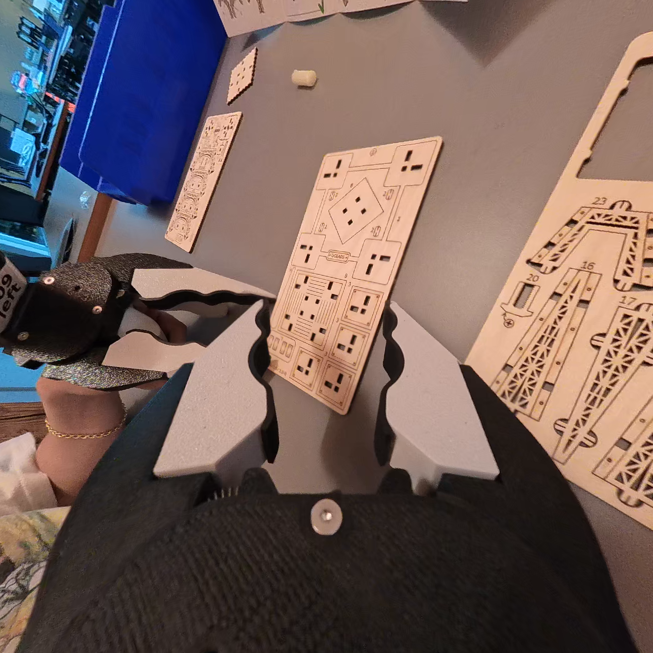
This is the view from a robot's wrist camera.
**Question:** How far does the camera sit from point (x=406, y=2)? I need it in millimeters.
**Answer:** 184 mm.

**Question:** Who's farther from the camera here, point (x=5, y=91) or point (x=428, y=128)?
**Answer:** Point (x=5, y=91) is deeper.

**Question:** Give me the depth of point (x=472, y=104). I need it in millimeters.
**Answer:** The depth is 146 mm.

